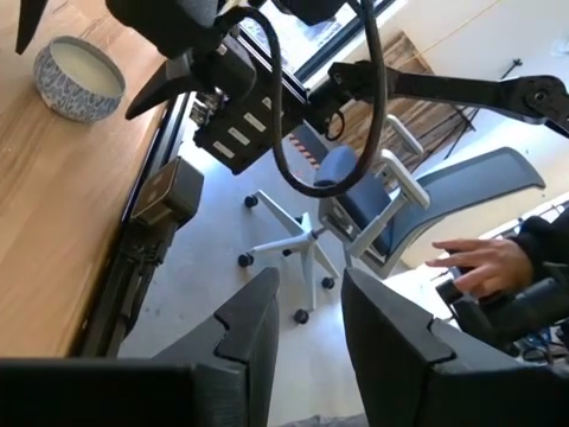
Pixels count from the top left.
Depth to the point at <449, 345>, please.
6.4 cm
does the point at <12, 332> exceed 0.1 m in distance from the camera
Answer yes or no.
yes
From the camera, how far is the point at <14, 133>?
24.8 cm
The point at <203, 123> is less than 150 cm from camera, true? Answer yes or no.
yes
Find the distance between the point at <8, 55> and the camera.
27.9 cm
